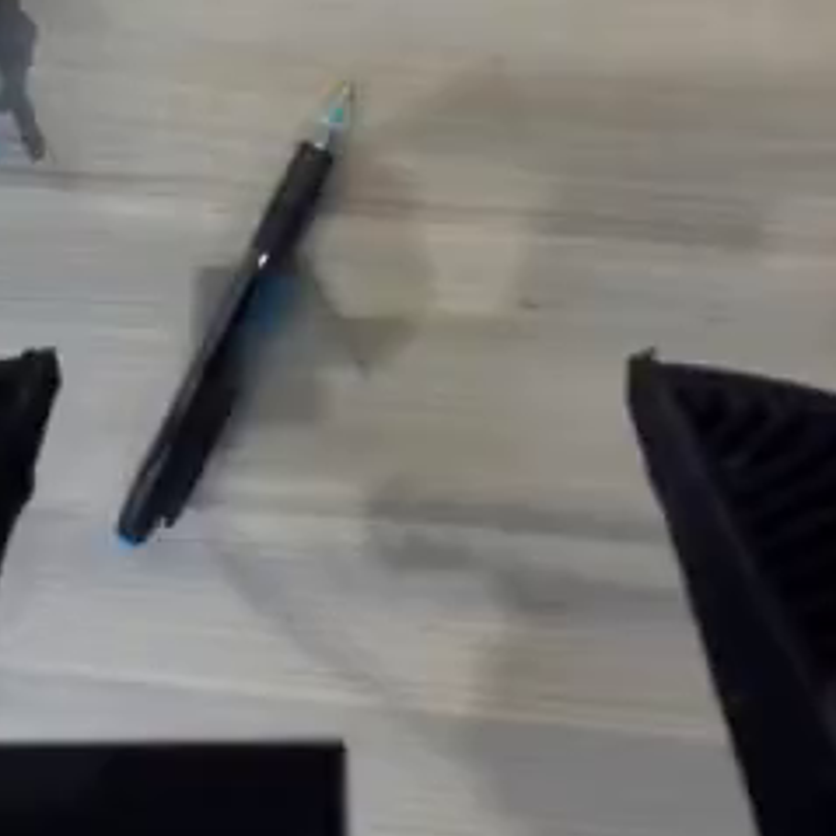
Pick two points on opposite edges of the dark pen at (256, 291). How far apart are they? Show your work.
Real size ≈ 14.6 cm
Edges: (134, 545), (352, 95)
Apparent size = √((352 - 134)² + (545 - 95)²) = 500 px
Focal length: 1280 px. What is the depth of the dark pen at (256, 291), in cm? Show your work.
Distance = focal length · real size / apparent size = 1280 · 14.6 / 500 = 37.4 cm
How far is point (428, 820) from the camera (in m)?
0.387
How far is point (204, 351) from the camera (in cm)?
37.3
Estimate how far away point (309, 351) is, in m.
0.377
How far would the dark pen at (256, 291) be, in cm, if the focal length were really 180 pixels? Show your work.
Distance = focal length · real size / apparent size = 180 · 14.6 / 500 = 5.3 cm
